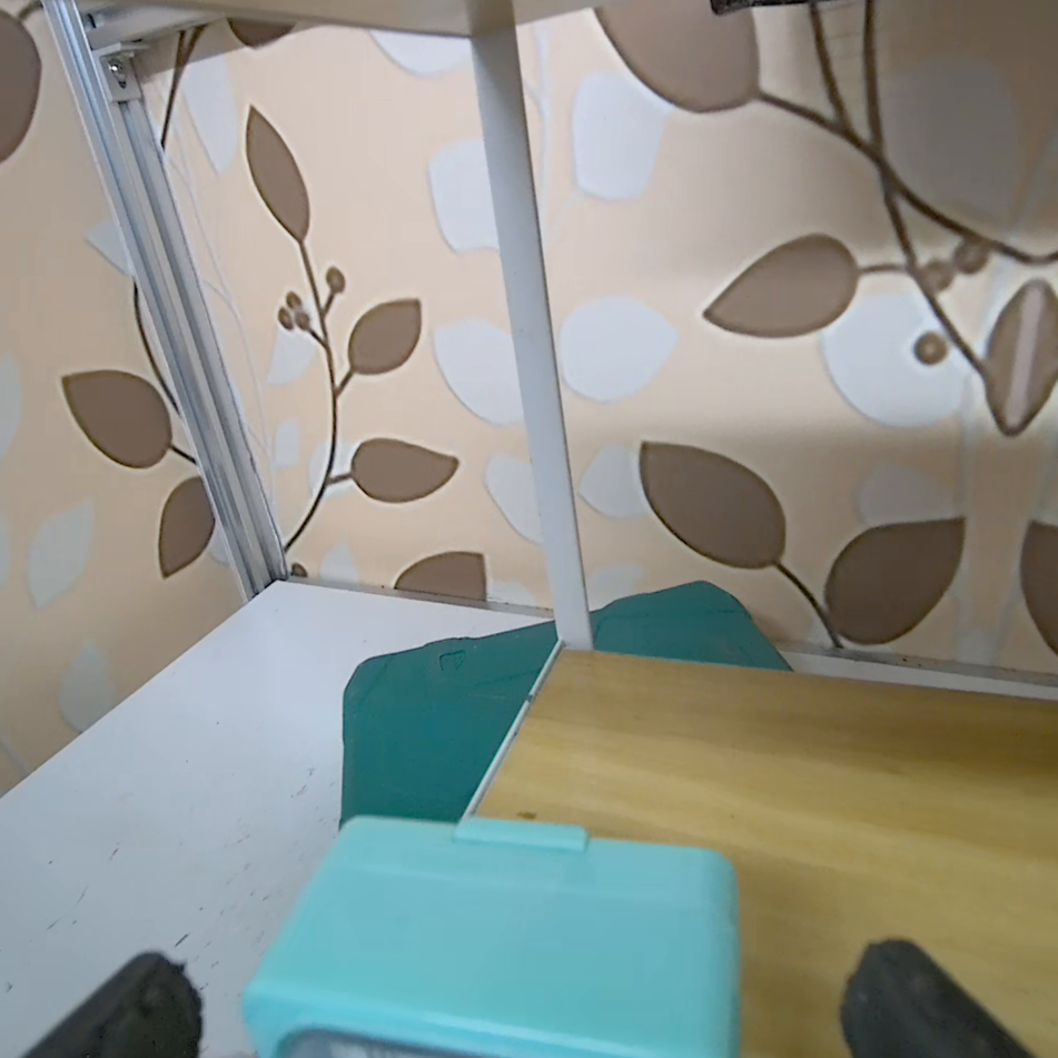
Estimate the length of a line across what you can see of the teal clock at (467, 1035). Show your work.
Actual size ≈ 5.8 cm
Endpoints: (253, 1035), (738, 1035)
Apparent size = 738 - 253 = 485 px
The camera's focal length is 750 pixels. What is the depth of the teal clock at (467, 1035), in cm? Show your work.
Distance from the camera = focal length × actual size / apparent size = 750 × 5.8 / 485 = 9.0 cm
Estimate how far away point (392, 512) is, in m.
0.641
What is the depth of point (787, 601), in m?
0.521
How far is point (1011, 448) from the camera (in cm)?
42.0
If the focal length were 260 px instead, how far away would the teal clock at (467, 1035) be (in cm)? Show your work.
Distance from the camera = focal length × actual size / apparent size = 260 × 5.8 / 485 = 3.1 cm
